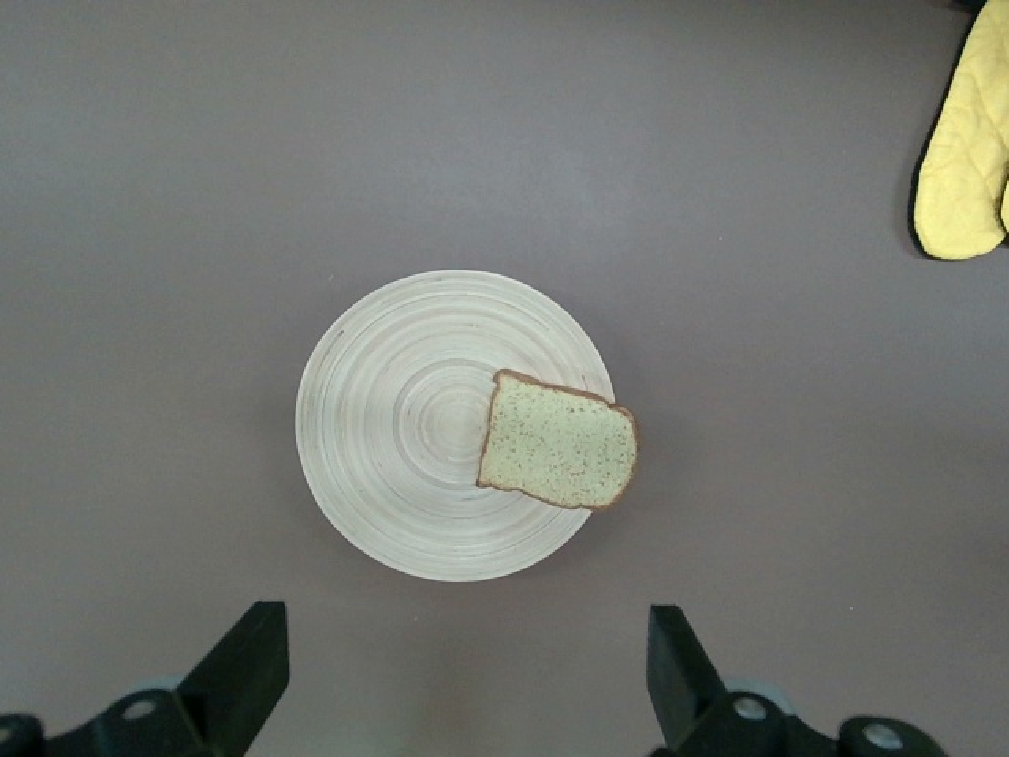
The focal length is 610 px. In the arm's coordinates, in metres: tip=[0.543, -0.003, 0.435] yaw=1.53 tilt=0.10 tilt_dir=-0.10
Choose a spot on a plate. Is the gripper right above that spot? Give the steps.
Plate: pixel (398, 382)
Spot straight below the gripper: (501, 365)
Offset right in the picture ≈ -0.099 m
Offset up in the picture ≈ -0.014 m
Picture right, in the arm's axes = (cos(yaw), sin(yaw)) = (cos(1.53), sin(1.53)) = (0.041, 0.999)
Picture up, in the arm's axes = (-sin(yaw), cos(yaw)) = (-0.999, 0.041)
Move = offset right · picture right + offset up · picture up = -0.099 · (0.041, 0.999) + (-0.014) · (-0.999, 0.041) = (0.010, -0.099) m
New position = tip + move = (0.543, -0.003) + (0.010, -0.099) = (0.553, -0.102) m
Length of the move = √(0.010² + (-0.099)²) = 0.100 m
Lined up (within 0.02 m)? 0.100 ≥ 0.02, so no
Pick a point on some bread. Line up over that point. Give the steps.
Bread: pixel (558, 445)
Spot straight below the gripper: (501, 365)
Offset right in the picture ≈ 0.052 m
Offset up in the picture ≈ -0.071 m
Picture right, in the arm's axes = (cos(yaw), sin(yaw)) = (cos(1.53), sin(1.53)) = (0.041, 0.999)
Picture up, in the arm's axes = (-sin(yaw), cos(yaw)) = (-0.999, 0.041)
Move = offset right · picture right + offset up · picture up = 0.052 · (0.041, 0.999) + (-0.071) · (-0.999, 0.041) = (0.073, 0.049) m
New position = tip + move = (0.543, -0.003) + (0.073, 0.049) = (0.616, 0.046) m
Length of the move = √(0.073² + 0.049²) = 0.088 m
Lined up already (within 0.02 m)? 0.088 ≥ 0.02, so no
